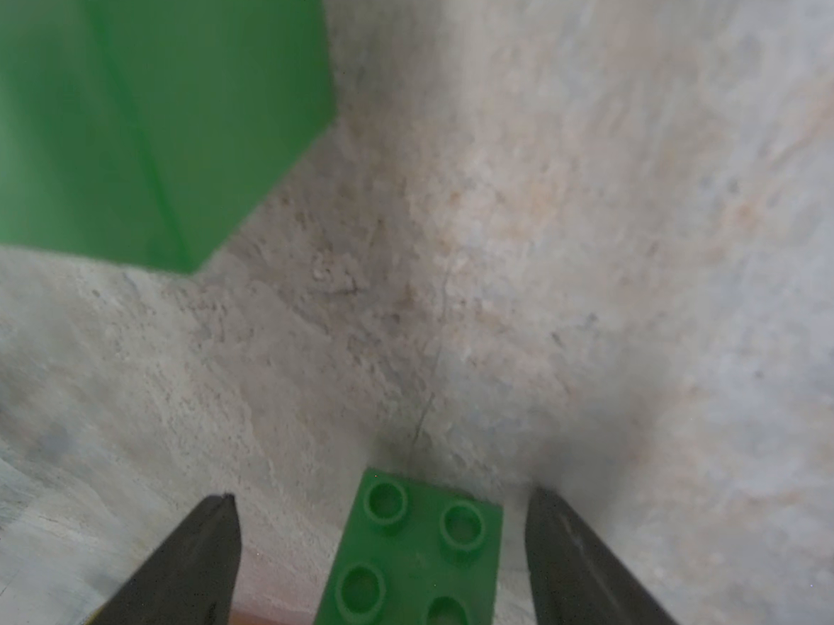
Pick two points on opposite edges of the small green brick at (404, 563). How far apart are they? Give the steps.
Actual size ≈ 2.9 cm
Edge pixels: (336, 556), (497, 574)
Apparent size = sqrt((497 - 336)^2 + (574 - 556)^2) = 162 px
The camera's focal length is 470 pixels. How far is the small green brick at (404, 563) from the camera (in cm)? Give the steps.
Distance from the camera = focal length * actual size / apparent size = 470 * 2.9 / 162 = 8.4 cm
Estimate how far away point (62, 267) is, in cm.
9.7
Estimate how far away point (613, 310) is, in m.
0.062
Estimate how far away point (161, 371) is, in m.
0.109
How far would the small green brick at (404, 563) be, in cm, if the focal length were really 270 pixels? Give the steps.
Distance from the camera = focal length * actual size / apparent size = 270 * 2.9 / 162 = 4.8 cm
